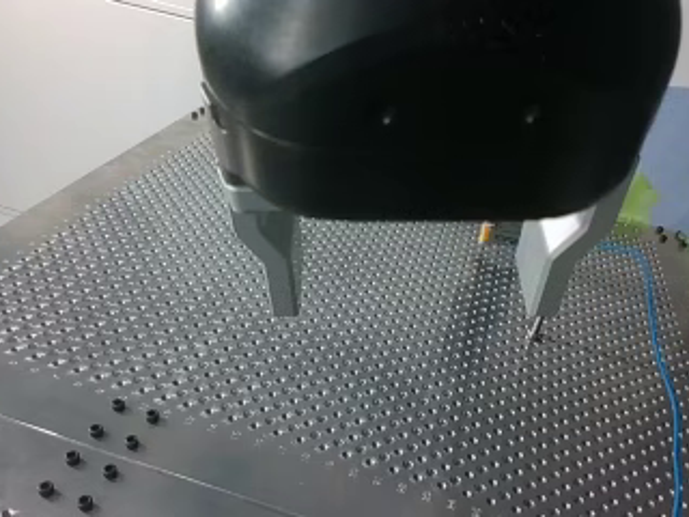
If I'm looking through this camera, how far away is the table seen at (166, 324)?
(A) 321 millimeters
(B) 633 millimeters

B

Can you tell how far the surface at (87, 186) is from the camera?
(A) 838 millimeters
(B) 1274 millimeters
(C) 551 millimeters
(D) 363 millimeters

A

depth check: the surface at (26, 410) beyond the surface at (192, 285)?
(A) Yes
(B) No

B

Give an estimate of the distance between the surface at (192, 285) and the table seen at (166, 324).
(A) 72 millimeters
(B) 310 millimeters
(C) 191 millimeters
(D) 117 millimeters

A

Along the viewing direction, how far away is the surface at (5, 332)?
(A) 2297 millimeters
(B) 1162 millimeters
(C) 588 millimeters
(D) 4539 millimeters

C

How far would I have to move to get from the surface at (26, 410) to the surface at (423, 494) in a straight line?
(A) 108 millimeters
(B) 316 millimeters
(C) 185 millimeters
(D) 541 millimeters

B

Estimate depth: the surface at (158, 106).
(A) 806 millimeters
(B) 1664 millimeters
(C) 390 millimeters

B

